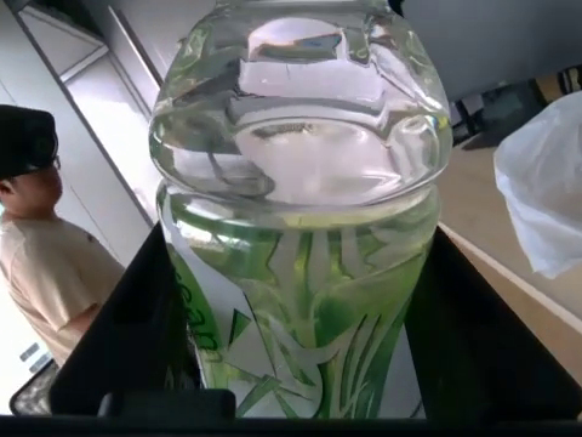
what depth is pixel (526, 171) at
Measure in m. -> Approx. 0.525 m
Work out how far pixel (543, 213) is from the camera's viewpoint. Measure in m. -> Approx. 0.509 m
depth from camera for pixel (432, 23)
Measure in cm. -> Approx. 118.0 cm
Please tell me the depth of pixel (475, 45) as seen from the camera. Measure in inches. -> Approx. 41.9 in
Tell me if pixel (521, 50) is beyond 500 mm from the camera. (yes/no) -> Yes
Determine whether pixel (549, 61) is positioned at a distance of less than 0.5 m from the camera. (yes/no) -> No
